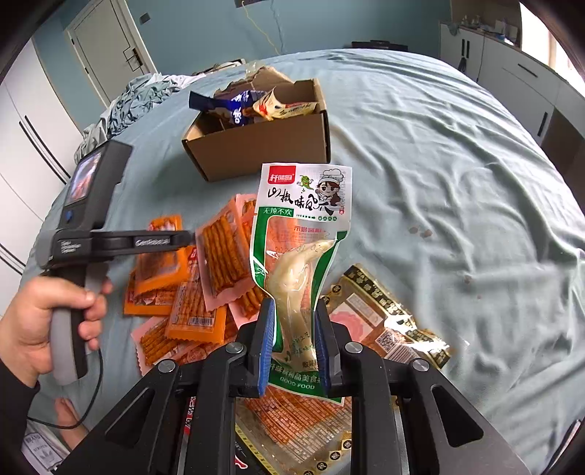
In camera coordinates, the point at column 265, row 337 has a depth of three inches.
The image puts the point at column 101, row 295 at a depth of six inches.
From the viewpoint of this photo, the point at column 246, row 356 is three inches away.
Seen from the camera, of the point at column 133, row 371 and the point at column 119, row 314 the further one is the point at column 119, row 314.
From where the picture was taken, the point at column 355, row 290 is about seven inches away.
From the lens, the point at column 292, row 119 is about eight inches away.
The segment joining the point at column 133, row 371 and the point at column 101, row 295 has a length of four inches.
